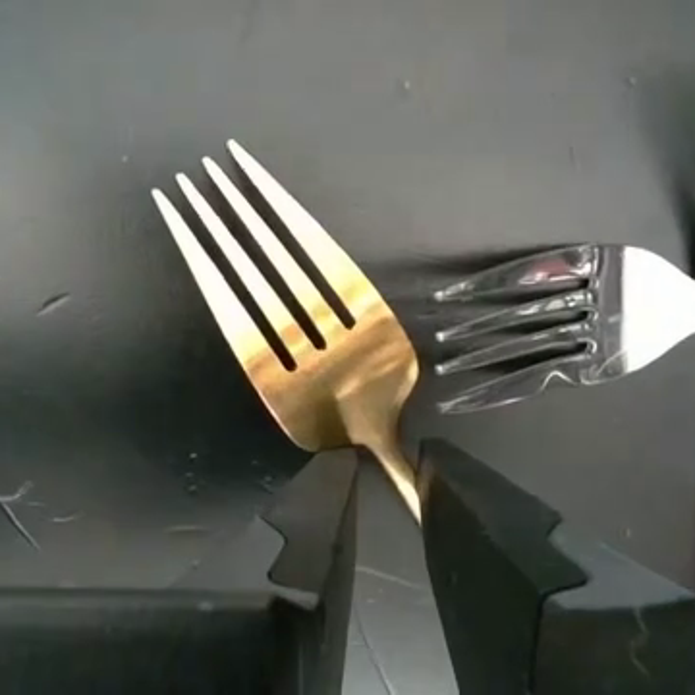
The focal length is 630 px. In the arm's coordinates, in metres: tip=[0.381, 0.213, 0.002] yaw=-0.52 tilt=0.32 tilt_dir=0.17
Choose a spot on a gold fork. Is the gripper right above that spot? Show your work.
Gold fork: pixel (334, 394)
Where the gripper would land: (382, 461)
Error right in the picture ≈ -0.008 m
Error up in the picture ≈ 0.013 m
Picture right, in the arm's axes = (cos(yaw), sin(yaw)) = (cos(-0.52), sin(-0.52)) = (0.868, -0.497)
Picture up, in the arm's axes = (-sin(yaw), cos(yaw)) = (0.497, 0.868)
Move = error right * picture right + error up * picture up = -0.008 * (0.868, -0.497) + 0.013 * (0.497, 0.868) = (0.000, 0.015) m
Target = tip + move = (0.381, 0.213) + (0.000, 0.015) = (0.381, 0.228) m
Distance to move = sqrt(0.000^2 + 0.015^2) = 0.015 m
Lined up (within 0.02 m)? 0.015 < 0.02, so yes
